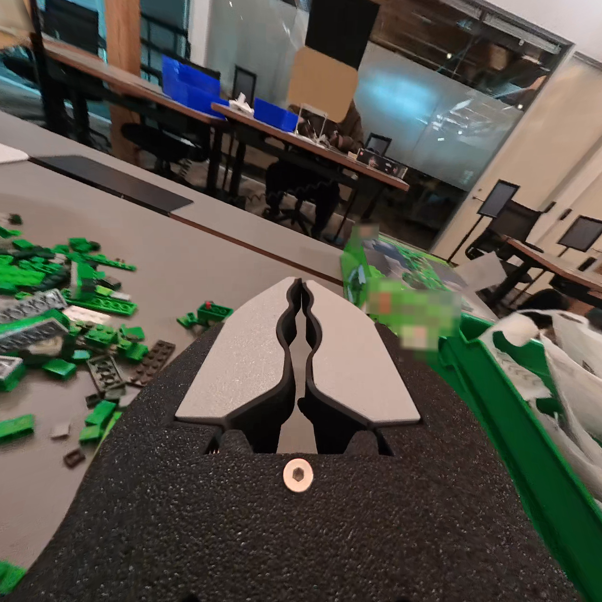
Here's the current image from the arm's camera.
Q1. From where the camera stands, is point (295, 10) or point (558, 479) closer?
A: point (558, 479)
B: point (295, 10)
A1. A

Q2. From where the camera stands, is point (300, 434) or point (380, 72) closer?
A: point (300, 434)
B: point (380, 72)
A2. A

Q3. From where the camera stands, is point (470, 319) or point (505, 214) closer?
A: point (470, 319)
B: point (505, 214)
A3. A

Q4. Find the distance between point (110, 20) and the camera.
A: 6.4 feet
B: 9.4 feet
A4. A

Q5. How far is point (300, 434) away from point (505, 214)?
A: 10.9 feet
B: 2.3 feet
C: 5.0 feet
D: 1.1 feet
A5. A

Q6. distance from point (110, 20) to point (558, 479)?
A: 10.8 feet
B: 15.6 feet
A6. A

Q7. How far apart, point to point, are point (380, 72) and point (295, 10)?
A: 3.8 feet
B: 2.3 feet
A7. A

